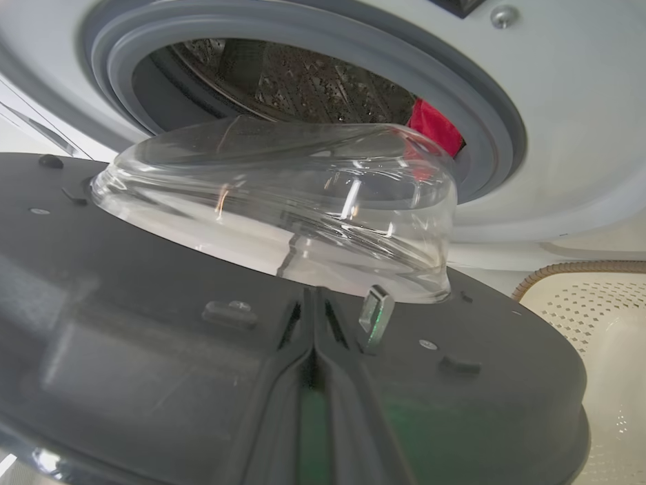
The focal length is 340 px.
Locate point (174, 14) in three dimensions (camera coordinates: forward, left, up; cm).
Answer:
(15.6, 7.3, 11.2)

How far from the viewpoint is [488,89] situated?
6.15 inches

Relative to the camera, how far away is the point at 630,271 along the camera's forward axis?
339 millimetres

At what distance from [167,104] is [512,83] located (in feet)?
0.818

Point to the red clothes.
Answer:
(433, 125)

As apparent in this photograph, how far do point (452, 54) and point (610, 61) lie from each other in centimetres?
5.6

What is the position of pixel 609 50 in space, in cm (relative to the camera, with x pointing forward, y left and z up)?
(12.0, -10.2, 6.8)

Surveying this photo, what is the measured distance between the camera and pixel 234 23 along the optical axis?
0.149 m

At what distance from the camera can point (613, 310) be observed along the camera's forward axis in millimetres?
407

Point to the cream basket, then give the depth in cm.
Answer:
(620, 339), 42.3 cm

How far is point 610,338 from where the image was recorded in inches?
16.63

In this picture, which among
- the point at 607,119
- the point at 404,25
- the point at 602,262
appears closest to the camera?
the point at 404,25

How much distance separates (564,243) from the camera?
14.14 inches

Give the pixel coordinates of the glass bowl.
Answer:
[288,201]

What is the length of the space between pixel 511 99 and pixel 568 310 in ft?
1.170

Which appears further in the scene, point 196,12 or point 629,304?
point 629,304

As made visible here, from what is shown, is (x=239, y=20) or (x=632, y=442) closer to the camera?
(x=239, y=20)

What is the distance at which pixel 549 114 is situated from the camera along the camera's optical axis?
0.166 metres

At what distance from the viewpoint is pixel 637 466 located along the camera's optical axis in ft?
1.218

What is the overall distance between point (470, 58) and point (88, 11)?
193 millimetres

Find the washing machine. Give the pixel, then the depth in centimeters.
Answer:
(584, 133), 17.7 centimeters
